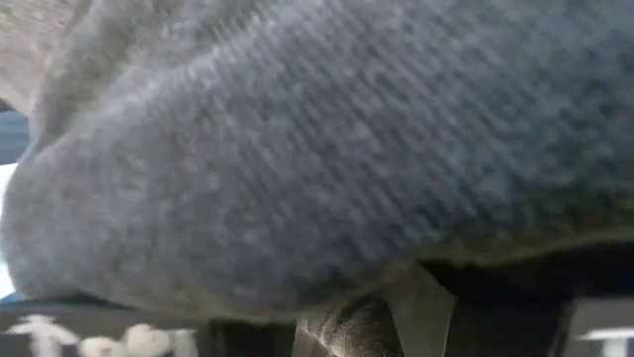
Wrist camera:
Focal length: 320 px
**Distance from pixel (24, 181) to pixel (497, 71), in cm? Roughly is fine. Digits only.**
11

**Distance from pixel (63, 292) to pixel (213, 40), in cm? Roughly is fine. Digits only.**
7

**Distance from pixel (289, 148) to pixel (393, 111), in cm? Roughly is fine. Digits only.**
2

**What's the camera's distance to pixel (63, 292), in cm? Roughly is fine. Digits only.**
7

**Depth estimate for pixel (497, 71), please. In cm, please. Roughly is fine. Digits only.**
5

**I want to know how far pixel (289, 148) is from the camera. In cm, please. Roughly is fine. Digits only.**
5

